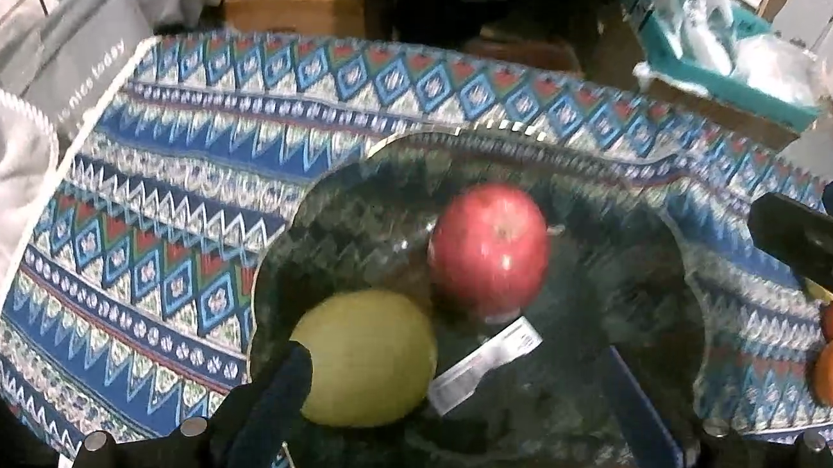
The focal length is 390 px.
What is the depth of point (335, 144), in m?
0.287
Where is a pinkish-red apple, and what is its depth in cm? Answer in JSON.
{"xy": [489, 238], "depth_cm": 19.4}
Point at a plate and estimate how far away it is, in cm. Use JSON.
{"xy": [528, 464], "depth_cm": 19.4}
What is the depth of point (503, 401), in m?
0.212
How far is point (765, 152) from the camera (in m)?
0.306
